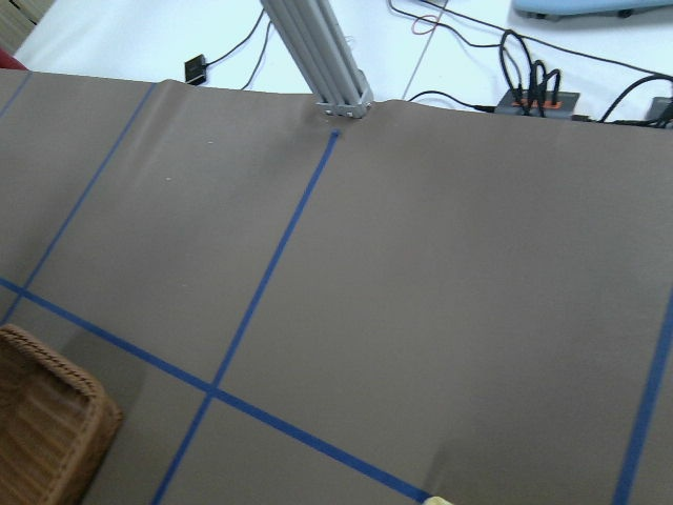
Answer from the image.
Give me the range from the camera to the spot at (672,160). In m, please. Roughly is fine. 0.50m.
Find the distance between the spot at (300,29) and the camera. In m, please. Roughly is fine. 0.54m.
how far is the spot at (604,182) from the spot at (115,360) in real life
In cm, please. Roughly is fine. 59cm.
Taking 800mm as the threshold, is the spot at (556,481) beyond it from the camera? No.
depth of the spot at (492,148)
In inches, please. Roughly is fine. 22in.
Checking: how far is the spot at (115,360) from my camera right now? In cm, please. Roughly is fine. 59cm.
